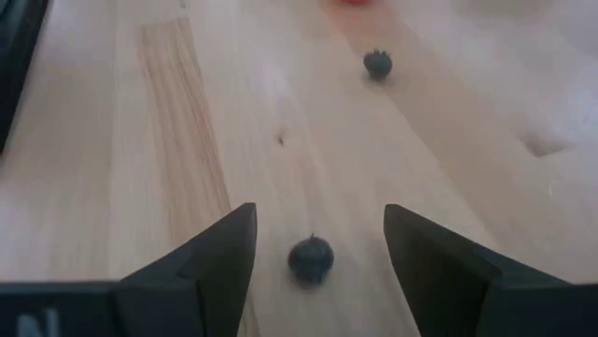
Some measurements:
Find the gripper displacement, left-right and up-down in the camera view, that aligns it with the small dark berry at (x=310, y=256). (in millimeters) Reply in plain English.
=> 6 millimetres left and 13 millimetres down, roughly.
